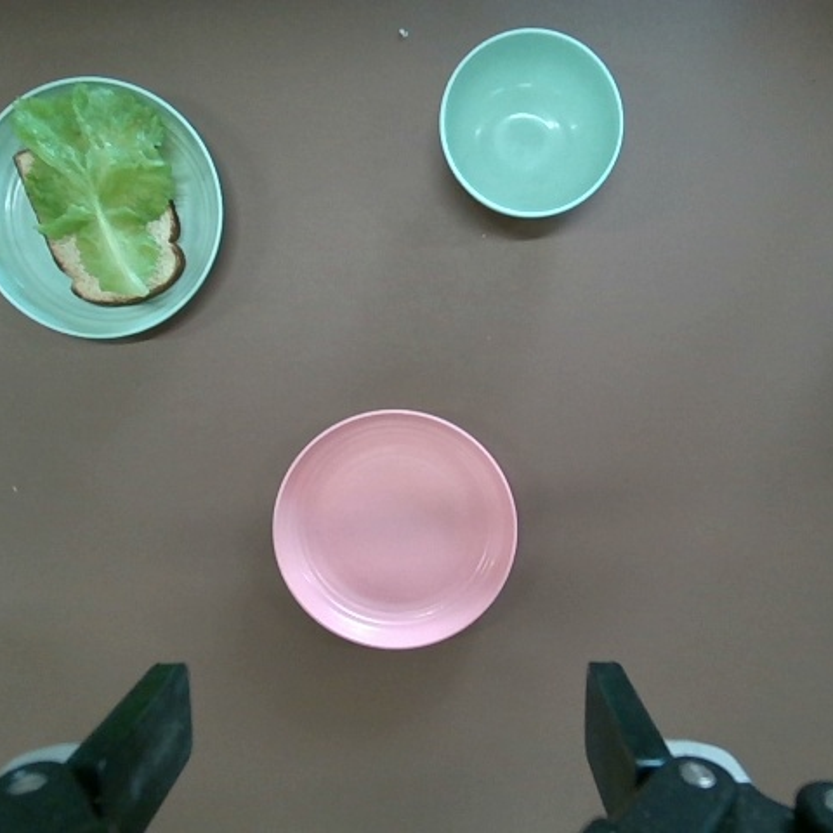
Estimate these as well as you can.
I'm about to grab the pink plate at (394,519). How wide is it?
8 inches

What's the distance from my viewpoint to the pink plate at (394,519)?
22 inches

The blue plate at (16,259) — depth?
21 inches

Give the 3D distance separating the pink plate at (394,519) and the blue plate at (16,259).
15 inches

